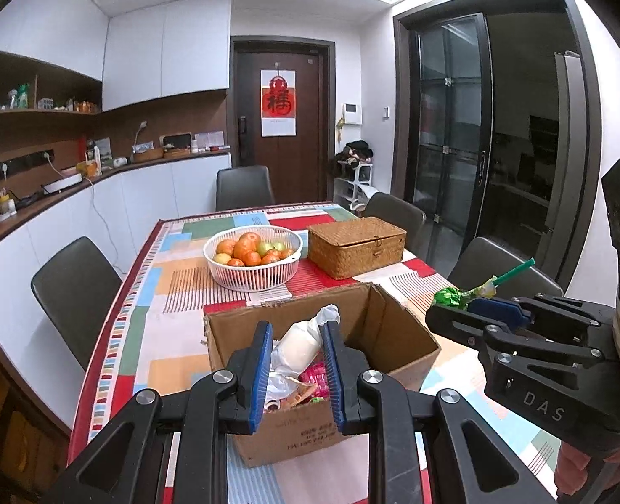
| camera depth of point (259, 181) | 171.4 cm |
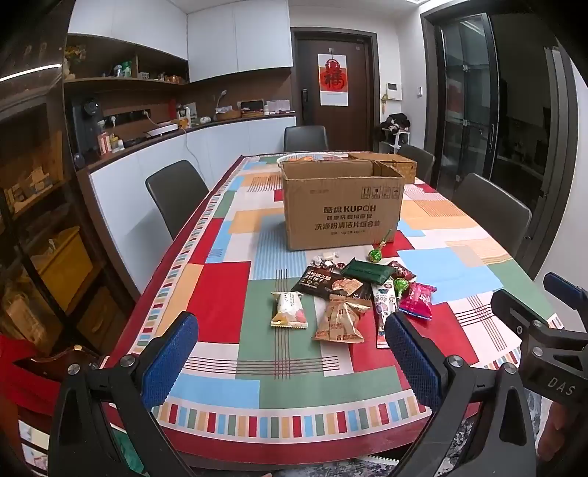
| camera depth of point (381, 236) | 45.1 cm |
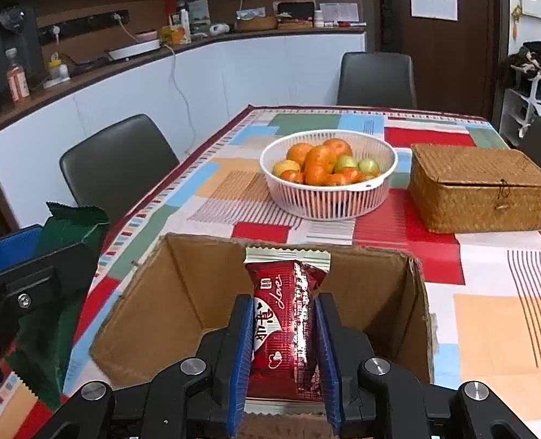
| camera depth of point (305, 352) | 10.3 cm |
